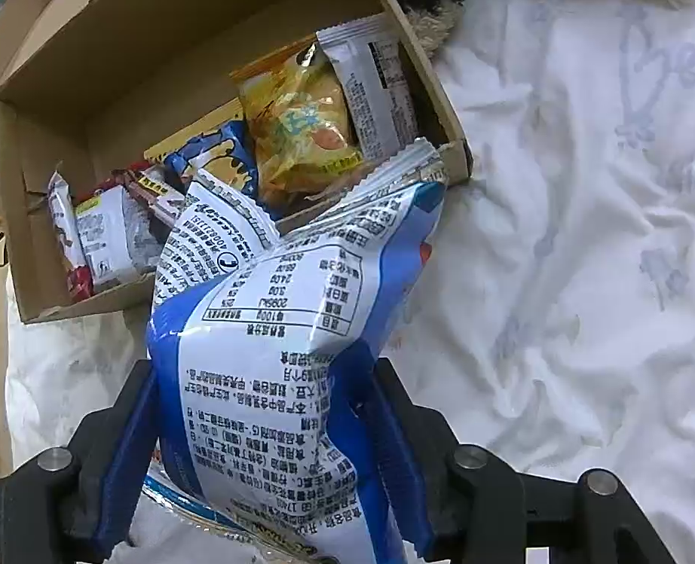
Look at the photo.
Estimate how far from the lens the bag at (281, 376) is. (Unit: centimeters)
9.1 centimeters
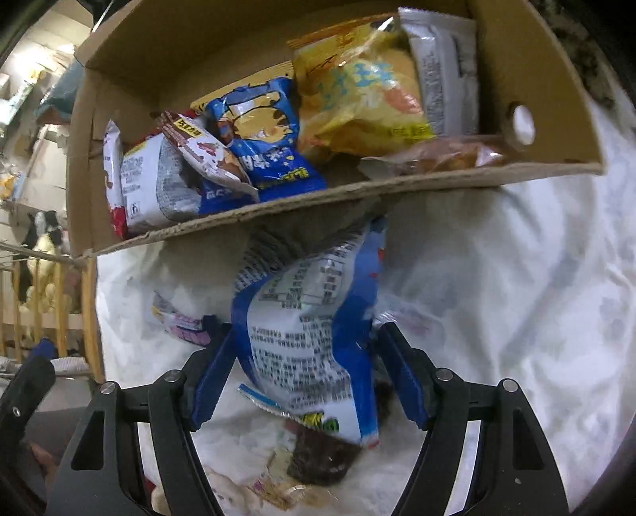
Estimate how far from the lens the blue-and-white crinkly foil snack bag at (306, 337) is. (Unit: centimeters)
8.2 centimeters
